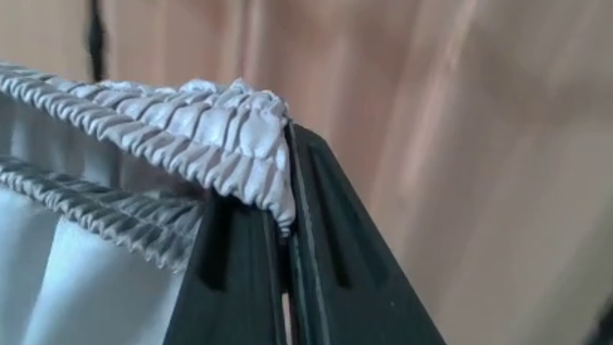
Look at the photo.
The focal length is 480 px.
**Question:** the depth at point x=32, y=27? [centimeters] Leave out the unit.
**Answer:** 100.8

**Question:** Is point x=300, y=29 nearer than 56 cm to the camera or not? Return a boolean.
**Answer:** false

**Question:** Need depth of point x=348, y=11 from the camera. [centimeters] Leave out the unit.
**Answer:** 72.0

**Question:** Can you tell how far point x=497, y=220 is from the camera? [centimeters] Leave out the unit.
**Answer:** 79.6

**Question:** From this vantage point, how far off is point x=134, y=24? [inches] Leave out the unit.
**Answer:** 35.2

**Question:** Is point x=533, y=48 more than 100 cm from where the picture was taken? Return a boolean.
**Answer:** false

